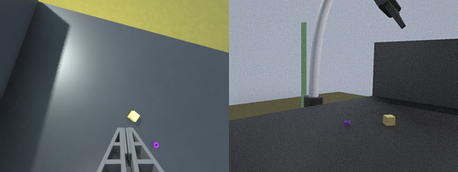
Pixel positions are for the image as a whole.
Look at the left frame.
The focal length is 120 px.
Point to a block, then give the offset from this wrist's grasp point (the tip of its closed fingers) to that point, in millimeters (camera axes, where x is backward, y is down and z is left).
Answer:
(133,116), offset (-289, 53, -54)

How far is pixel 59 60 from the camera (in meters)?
0.431

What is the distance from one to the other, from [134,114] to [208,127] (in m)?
0.329

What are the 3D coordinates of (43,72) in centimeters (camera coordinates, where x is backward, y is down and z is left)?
(-41.1, -4.5, 23.6)

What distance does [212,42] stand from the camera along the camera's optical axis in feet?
5.911

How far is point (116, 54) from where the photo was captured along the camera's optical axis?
0.485 meters

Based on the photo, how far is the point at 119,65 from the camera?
47.6 cm

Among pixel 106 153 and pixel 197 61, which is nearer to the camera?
pixel 106 153

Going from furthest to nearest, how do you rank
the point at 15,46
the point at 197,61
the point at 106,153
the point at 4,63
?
1. the point at 197,61
2. the point at 15,46
3. the point at 4,63
4. the point at 106,153

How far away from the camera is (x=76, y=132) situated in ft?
1.278

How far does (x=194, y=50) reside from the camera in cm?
57.4

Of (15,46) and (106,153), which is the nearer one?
(106,153)

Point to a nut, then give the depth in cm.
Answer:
(157, 145), 42.9 cm

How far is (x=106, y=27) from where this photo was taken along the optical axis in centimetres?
50.5

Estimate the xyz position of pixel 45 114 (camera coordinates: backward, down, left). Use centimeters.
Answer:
(-38.3, 8.8, 21.3)

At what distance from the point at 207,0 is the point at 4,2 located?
2.731m

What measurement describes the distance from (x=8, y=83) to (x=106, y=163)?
0.441m

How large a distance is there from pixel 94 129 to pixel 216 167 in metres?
0.482

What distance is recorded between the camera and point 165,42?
551mm
